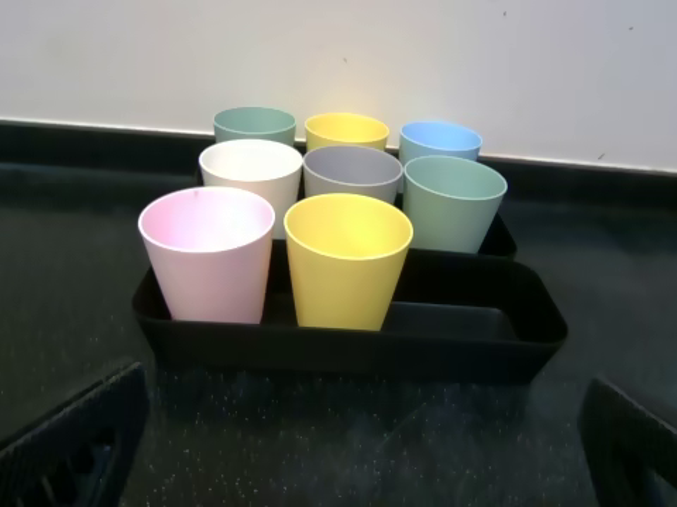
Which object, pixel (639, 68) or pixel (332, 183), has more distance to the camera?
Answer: Pixel (639, 68).
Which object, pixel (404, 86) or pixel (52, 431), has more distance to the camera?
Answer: Pixel (404, 86).
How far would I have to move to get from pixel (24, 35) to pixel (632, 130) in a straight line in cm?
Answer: About 70.3 cm.
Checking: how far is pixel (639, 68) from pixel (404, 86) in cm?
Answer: About 26.6 cm.
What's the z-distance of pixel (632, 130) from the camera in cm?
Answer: About 54.5 cm.
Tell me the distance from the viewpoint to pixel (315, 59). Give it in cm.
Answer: About 50.5 cm.
